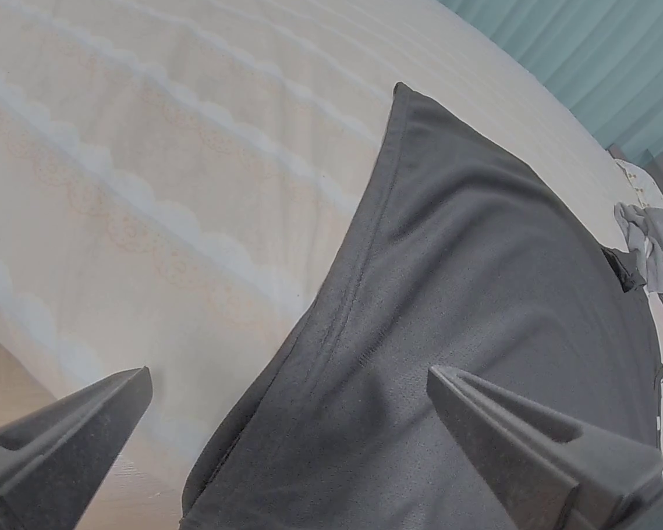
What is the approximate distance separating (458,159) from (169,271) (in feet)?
0.798

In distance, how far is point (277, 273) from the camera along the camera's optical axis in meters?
0.142

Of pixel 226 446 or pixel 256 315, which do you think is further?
pixel 256 315

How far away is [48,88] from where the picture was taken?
11.4cm

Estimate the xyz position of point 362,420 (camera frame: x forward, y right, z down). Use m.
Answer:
(0.127, 0.015, 0.068)

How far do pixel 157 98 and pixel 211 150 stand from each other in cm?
5.4

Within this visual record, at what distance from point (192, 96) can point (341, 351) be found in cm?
17.5

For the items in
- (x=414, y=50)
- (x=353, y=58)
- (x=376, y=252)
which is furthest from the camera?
(x=414, y=50)

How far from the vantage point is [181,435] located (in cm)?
10.3

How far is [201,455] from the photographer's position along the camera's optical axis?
0.332ft

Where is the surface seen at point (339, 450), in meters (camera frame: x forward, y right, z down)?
(0.120, 0.005, 0.078)

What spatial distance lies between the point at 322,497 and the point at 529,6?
178.3 cm

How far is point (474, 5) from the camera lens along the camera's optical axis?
1.060 metres

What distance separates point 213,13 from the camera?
214 mm

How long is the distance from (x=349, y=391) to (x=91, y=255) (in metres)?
0.127

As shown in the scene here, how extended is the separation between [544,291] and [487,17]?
1.564 metres

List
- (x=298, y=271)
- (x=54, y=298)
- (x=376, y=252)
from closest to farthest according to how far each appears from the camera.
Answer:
1. (x=54, y=298)
2. (x=298, y=271)
3. (x=376, y=252)

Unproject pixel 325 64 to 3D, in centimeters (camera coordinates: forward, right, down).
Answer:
(24.5, -0.1, -18.5)

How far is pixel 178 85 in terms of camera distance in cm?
16.0

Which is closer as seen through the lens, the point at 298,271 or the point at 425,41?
the point at 298,271

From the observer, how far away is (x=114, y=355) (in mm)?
99

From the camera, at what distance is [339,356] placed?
0.444 feet

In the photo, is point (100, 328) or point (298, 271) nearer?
point (100, 328)
